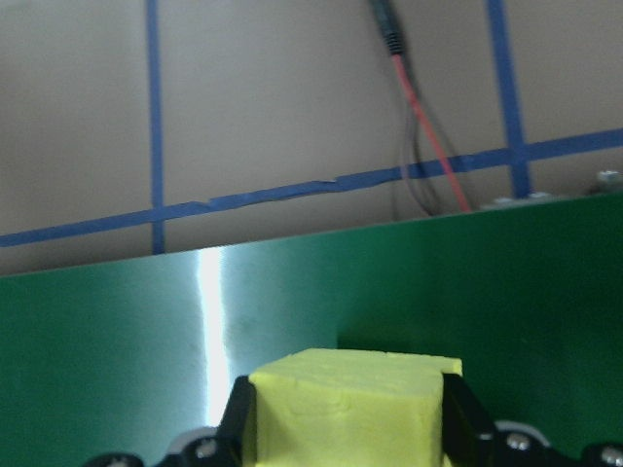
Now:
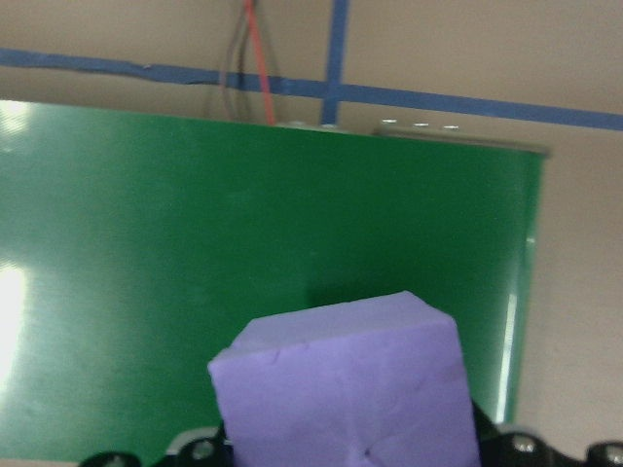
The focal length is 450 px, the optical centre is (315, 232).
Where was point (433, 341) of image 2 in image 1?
out of view
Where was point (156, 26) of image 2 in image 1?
[334, 144]
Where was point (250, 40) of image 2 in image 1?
[421, 130]
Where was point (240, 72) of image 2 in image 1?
[419, 162]
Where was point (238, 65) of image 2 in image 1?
[416, 156]
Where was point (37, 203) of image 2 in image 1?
[280, 329]
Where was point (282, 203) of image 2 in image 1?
[513, 286]
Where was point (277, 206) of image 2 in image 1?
[508, 290]
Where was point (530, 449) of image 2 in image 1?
on the gripper
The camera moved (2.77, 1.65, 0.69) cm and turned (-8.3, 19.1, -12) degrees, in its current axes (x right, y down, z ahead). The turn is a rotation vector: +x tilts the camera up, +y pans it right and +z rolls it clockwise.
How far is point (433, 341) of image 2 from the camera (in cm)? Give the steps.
Same point in image 1: out of view, so can't triangulate
Depth by eye ≈ 11.8 cm
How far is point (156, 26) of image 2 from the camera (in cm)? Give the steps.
Same point in image 1: (334, 144)
Lens distortion: small
Without the rotation = (334, 144) rotated by (8.3, -19.1, 12) degrees = (206, 59)
Parallax in x = 206 - 156 = 50 px
Pixels from centre = 206 - 315 = -109 px
Depth = (focal length × move right - pixels from centre × move ahead) / parallax = (450 × 2.77 - (-109) × 0.69) / 50 = (1246.5 - (-75.21)) / 50 = 1321.71 / 50 = 26.4 cm
